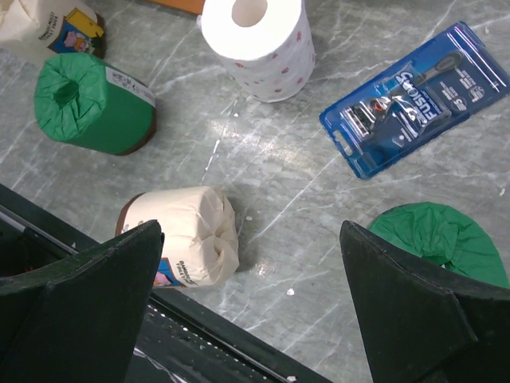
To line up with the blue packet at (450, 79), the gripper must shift right.
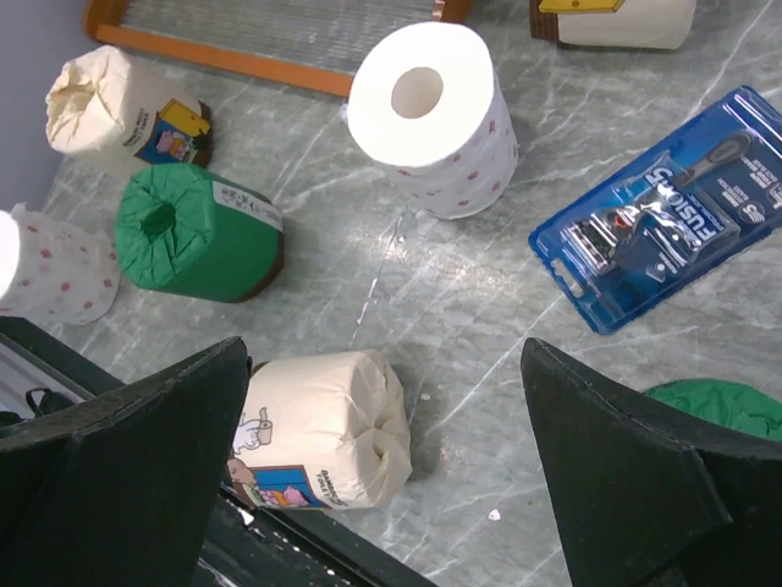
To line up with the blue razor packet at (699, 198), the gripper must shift right.
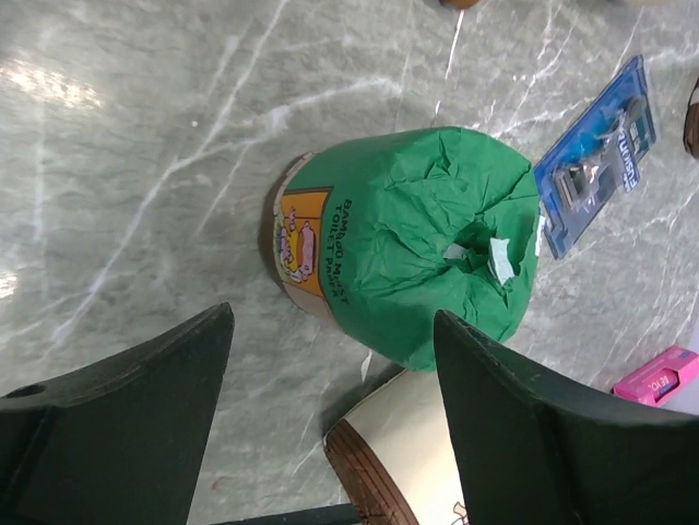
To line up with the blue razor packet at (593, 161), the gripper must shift right.
